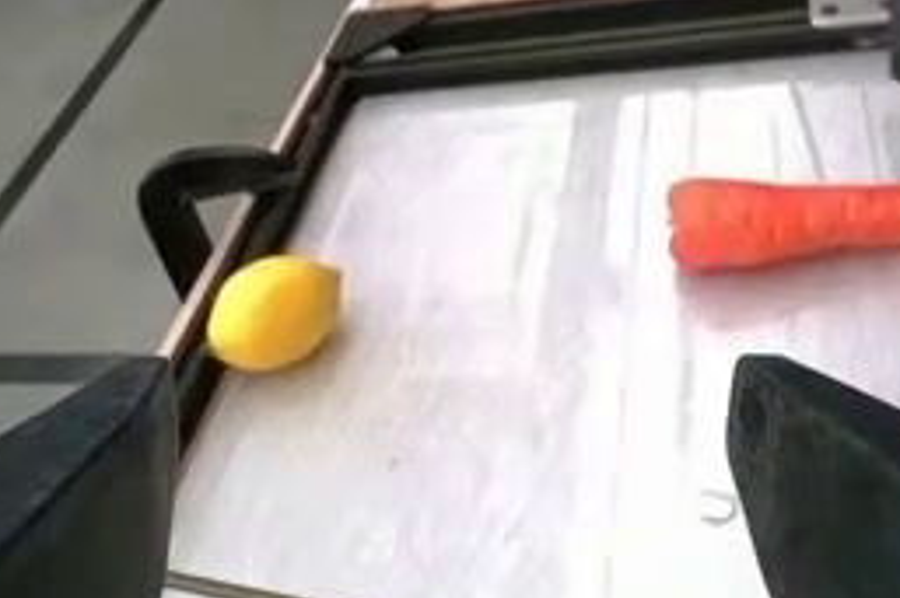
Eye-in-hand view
**Question:** Swinging the camera left or right: which one points it more at the carrot?
**Answer:** right

**Question:** Put a dot at the midpoint of the carrot and the small yellow round fruit @ (278, 299): is the small yellow round fruit @ (278, 299) to the dot's right or left?
**Answer:** left

